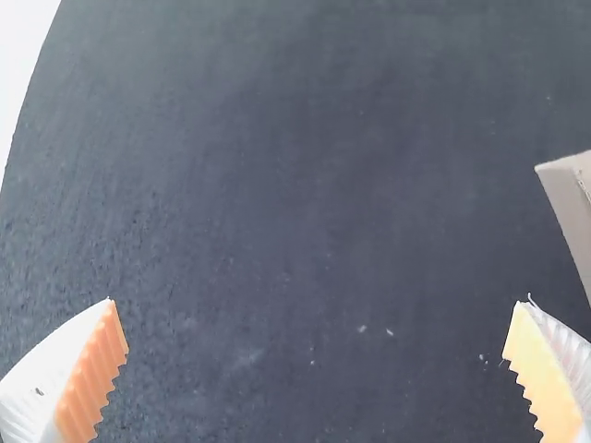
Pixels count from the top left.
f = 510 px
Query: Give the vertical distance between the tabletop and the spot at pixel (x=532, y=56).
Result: Its height is 0.0 cm.
